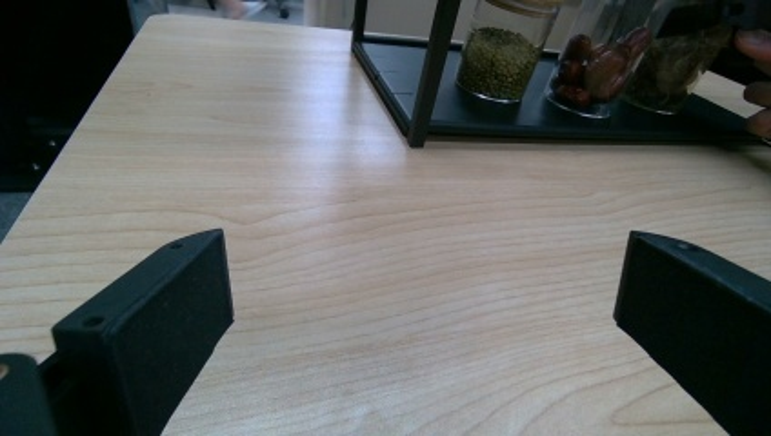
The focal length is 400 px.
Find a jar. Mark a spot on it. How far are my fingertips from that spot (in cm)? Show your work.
Where the fingertips would meet: pixel (419, 244), depth ≈ 11.4 cm
Jar: pixel (511, 22), depth ≈ 30.3 cm
Ahead = object depth − fingertip depth = 30.3 − 11.4 = 18.9 cm
Right of the fingertips ≈ 8.8 cm
Down from the fingertips ≈ -15.9 cm
Straight-line distance = √(ahead² + right² + down²) = √(18.9² + 8.8² + (-15.9)²) = 26.2 cm
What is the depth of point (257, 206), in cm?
19.7
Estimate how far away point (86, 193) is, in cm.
18.5
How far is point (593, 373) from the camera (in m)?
0.152
